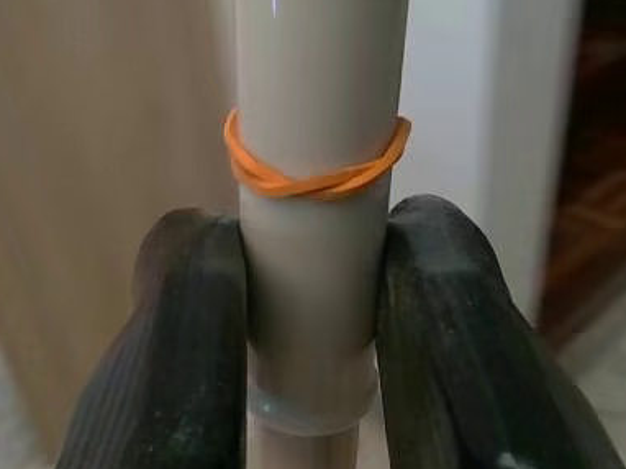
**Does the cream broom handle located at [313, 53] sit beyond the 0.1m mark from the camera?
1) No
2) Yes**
1

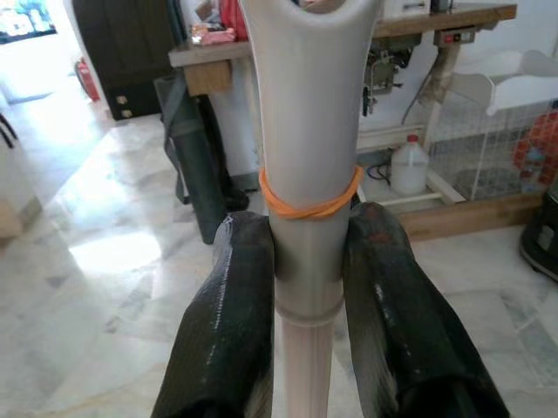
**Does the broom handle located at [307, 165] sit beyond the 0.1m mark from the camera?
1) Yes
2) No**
2

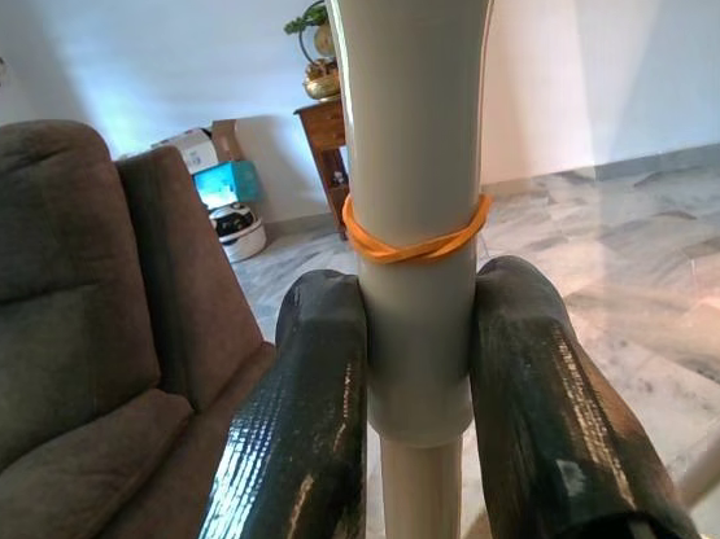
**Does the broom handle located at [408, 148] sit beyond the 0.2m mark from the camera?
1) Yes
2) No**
2

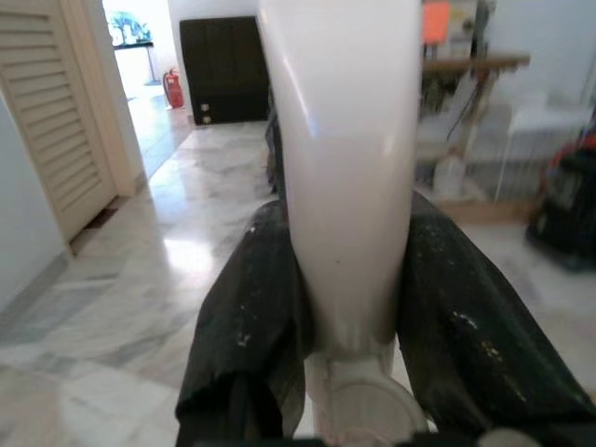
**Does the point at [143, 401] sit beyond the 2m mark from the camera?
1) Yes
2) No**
2

